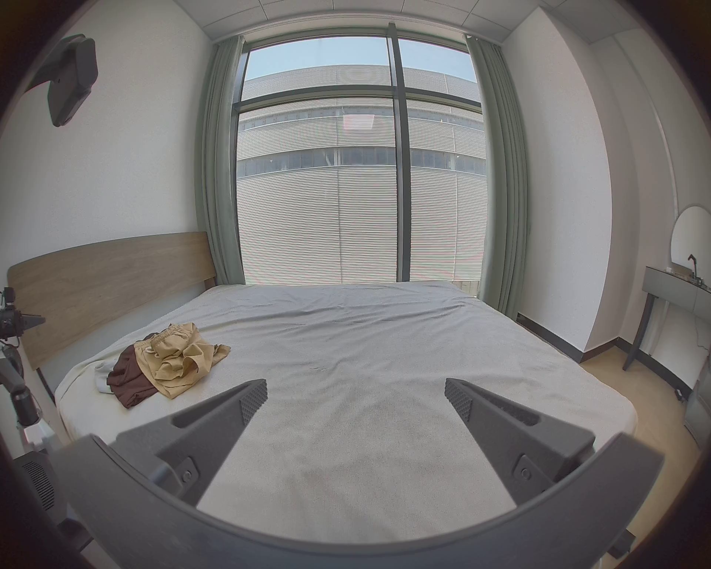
Question: distance from camera to point x=370, y=435? Use m.
Answer: 0.326 m

Question: Looking at this photo, what's the depth of point x=416, y=275? Use m.
Answer: 1.543 m

Question: What's the distance to point x=517, y=352 from the camera position? Use m.
Answer: 0.524 m

Question: closer one? point x=356, y=357 / point x=462, y=200
Answer: point x=356, y=357

Question: Using depth, how far is point x=370, y=435 from point x=216, y=227? Use m.
Answer: 1.709 m

Question: What's the z-distance of point x=216, y=227 from the camera? Use m.
Answer: 1.320 m

Question: How far does point x=405, y=451 lie from the point of view of this shot? Use m.
Answer: 0.283 m

